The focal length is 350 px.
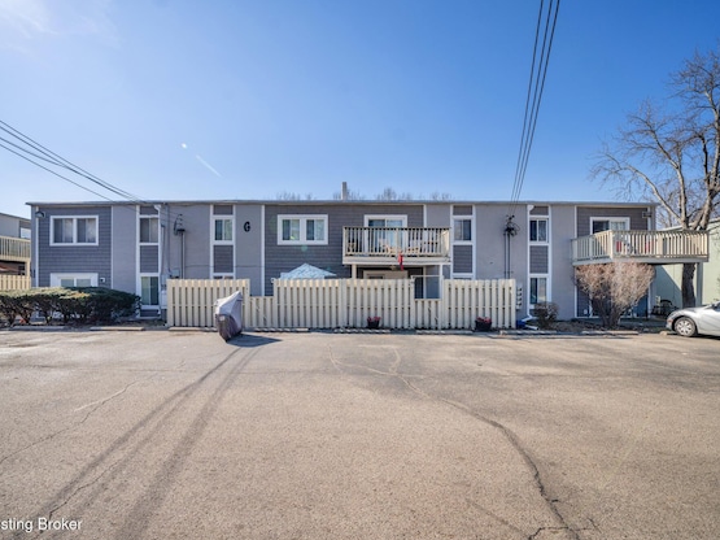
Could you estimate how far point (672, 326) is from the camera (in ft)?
36.5

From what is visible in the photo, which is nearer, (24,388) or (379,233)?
(24,388)

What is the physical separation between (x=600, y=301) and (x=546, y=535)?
13572mm

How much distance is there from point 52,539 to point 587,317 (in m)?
18.9

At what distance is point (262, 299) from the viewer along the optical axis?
11.6m

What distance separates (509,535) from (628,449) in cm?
204

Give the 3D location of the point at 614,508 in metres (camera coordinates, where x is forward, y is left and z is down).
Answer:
(2.48, -1.79, 1.68)

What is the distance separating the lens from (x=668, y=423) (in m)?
4.04

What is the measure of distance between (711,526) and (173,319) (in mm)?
12809

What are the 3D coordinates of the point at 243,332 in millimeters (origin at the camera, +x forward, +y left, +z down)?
(10547, 3600, 1934)

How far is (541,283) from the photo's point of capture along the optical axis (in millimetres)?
16646

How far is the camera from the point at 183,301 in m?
11.7

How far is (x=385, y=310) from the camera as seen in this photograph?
1185 cm

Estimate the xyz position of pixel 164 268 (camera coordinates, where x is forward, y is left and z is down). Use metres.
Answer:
(16.25, 9.33, -0.09)

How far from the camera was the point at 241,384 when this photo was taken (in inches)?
206

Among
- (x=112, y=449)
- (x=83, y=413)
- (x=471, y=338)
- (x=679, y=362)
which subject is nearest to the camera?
(x=112, y=449)

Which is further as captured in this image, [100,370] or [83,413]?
[100,370]

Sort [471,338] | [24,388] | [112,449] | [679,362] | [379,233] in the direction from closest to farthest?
[112,449] → [24,388] → [679,362] → [471,338] → [379,233]

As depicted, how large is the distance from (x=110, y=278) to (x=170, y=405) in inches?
606

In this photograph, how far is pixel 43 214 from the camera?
53.5ft

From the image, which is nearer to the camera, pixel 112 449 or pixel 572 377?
pixel 112 449

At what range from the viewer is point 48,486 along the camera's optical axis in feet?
8.52

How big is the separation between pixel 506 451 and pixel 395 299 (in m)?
8.64
